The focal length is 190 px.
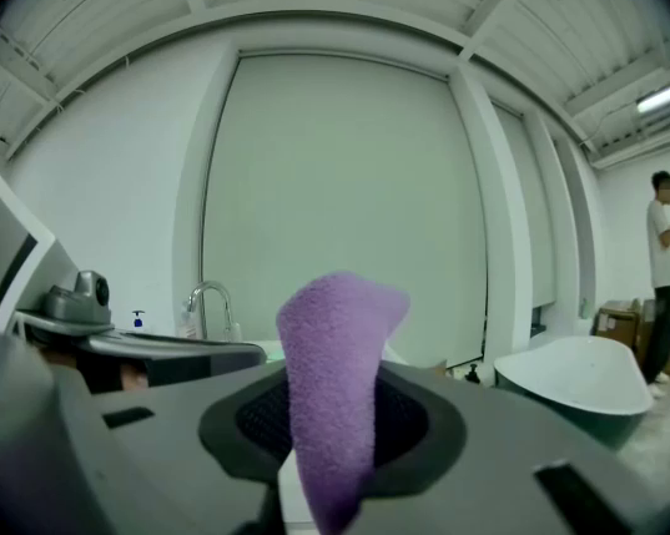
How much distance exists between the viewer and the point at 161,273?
552mm

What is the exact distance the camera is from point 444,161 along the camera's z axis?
93.7 cm

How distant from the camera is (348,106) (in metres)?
0.849

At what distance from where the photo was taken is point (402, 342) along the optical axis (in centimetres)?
87.9

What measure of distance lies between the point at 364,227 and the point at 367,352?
2.655ft

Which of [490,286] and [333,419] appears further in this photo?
[490,286]

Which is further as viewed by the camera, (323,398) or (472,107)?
(472,107)

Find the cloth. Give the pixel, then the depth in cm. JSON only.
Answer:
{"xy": [333, 379], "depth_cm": 7.3}

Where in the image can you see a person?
(663, 255)

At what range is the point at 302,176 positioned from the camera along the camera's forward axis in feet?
2.649

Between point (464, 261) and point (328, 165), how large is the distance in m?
0.898

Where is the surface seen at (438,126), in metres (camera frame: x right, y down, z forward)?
(0.661, -0.900, 0.942)

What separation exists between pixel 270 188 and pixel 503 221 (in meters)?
1.265

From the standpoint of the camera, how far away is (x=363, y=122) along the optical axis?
86.0 centimetres

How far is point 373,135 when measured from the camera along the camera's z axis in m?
0.867

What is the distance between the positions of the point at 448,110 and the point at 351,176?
0.989 metres

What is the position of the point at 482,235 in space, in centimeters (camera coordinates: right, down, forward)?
(90.2, -19.5, 97.3)

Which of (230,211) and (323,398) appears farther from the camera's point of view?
(230,211)

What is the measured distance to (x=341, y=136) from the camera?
0.839 m
